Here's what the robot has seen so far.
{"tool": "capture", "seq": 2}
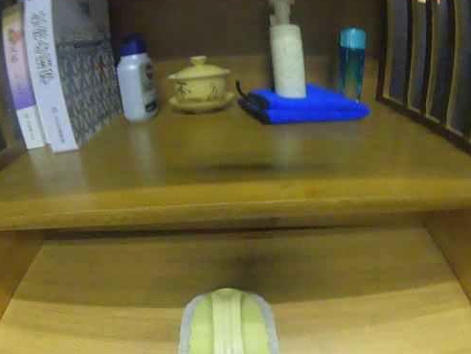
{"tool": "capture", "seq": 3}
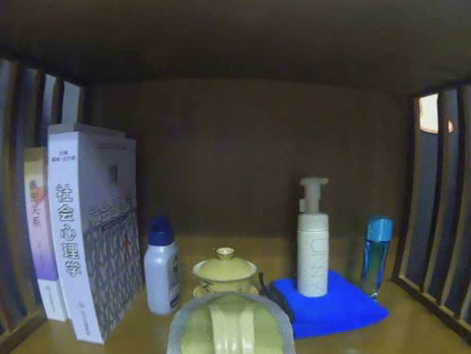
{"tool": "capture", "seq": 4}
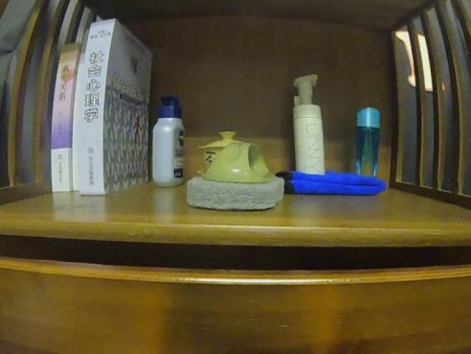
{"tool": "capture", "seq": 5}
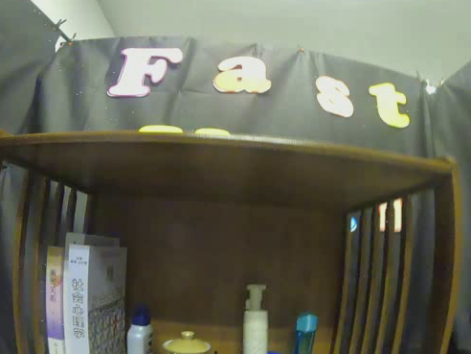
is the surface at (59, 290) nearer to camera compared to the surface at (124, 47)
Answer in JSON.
{"result": true}
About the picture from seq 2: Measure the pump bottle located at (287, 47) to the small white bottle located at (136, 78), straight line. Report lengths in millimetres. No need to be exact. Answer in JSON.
{"result_mm": 197}
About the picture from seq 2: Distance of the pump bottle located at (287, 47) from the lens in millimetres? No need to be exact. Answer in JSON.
{"result_mm": 385}
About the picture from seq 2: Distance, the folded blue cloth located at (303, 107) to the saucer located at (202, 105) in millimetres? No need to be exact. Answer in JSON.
{"result_mm": 126}
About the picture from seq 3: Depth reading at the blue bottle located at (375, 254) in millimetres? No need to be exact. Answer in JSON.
{"result_mm": 382}
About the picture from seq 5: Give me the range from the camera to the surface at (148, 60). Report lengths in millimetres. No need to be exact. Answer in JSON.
{"result_mm": 1282}
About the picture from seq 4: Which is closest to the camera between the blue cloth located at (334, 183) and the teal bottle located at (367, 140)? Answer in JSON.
{"result": "blue cloth"}
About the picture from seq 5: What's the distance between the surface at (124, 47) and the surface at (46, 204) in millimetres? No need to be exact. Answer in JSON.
{"result_mm": 1184}
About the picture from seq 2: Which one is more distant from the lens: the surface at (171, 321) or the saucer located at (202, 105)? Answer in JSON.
{"result": "saucer located at (202, 105)"}
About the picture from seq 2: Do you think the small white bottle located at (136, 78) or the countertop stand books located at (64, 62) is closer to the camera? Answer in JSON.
{"result": "countertop stand books"}
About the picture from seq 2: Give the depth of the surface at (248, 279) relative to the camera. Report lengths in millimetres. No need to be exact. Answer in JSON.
{"result_mm": 283}
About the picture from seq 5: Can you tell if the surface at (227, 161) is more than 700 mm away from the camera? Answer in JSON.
{"result": false}
